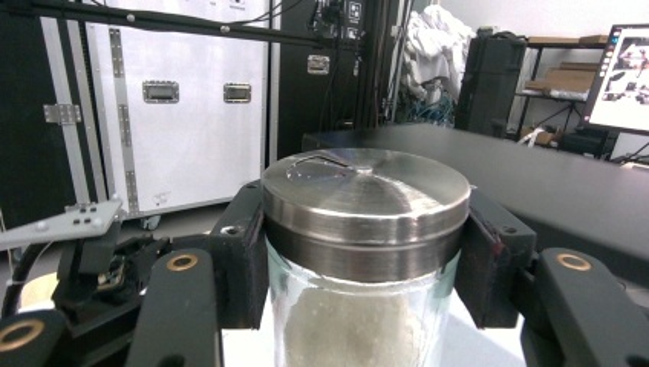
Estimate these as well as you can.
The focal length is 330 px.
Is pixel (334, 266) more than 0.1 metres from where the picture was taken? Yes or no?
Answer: no
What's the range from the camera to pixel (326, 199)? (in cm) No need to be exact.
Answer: 7 centimetres
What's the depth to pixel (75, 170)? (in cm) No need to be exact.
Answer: 144 centimetres
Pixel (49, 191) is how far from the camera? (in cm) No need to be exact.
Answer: 141 centimetres
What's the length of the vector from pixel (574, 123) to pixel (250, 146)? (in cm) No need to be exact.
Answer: 251 centimetres
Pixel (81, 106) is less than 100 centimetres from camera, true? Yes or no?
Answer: no
